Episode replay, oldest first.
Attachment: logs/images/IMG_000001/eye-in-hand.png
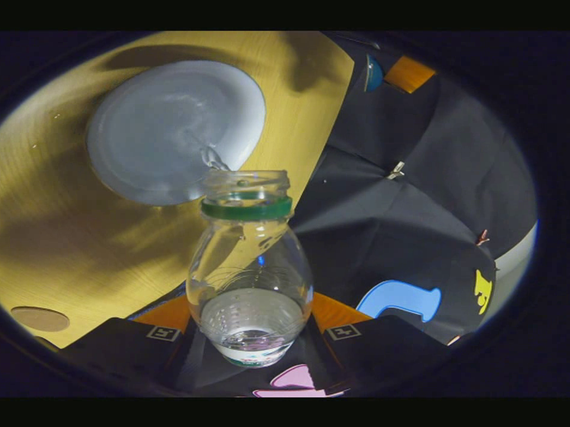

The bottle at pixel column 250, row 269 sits 8.0 centimeters from the camera.
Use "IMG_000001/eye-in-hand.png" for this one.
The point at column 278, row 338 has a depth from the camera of 8.1 centimeters.
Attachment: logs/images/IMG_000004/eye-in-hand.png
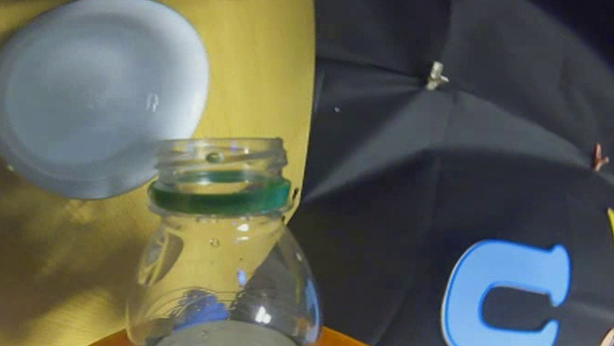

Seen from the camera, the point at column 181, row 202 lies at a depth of 7.3 centimeters.
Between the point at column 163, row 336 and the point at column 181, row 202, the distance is 4.7 centimeters.
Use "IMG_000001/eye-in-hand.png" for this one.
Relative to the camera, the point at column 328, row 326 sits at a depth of 8.5 centimeters.
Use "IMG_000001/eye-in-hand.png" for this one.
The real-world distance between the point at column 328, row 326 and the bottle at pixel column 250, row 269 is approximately 5.5 centimeters.
